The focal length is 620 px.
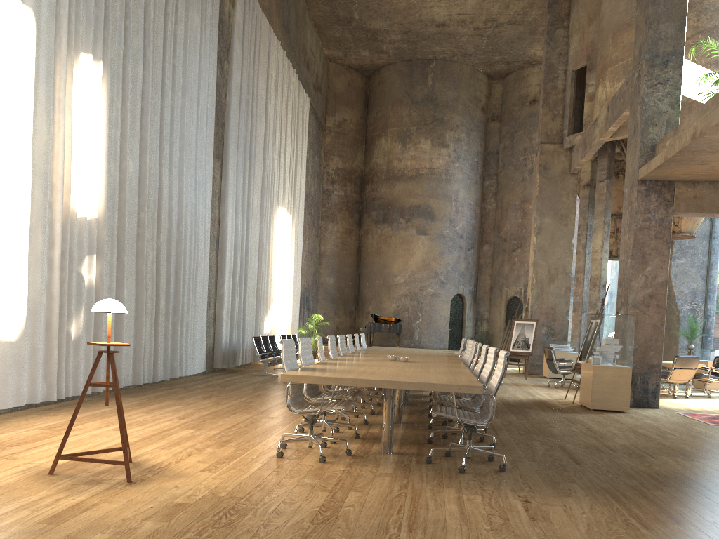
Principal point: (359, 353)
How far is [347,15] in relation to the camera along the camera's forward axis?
68.1ft

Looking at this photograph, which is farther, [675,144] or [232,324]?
[232,324]

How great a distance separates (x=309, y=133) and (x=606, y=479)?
19.2 meters

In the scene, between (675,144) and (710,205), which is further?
(710,205)

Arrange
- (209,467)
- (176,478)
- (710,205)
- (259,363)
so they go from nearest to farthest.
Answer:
1. (176,478)
2. (209,467)
3. (710,205)
4. (259,363)

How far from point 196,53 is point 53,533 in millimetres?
10252

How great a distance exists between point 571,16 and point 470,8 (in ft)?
13.6

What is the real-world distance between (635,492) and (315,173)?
20.4 metres

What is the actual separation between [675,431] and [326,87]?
2071cm

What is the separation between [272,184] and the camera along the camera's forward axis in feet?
54.5

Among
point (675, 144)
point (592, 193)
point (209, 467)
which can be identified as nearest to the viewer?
point (209, 467)

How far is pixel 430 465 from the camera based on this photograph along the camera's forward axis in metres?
5.33

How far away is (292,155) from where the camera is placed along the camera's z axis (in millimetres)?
18695

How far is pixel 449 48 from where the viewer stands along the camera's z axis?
74.9ft

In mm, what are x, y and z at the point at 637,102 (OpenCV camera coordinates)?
(4781, -4309, 10597)

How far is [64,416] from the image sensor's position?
689 cm

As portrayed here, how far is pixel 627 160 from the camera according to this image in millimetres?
11023

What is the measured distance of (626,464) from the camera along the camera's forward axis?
576 centimetres

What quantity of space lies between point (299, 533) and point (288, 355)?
2267 mm

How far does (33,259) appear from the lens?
701cm

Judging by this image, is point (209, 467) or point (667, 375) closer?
point (209, 467)

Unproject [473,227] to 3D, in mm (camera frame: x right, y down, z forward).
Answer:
(4628, -5079, 25027)

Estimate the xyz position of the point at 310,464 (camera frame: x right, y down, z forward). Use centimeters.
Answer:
(-41, 93, 513)
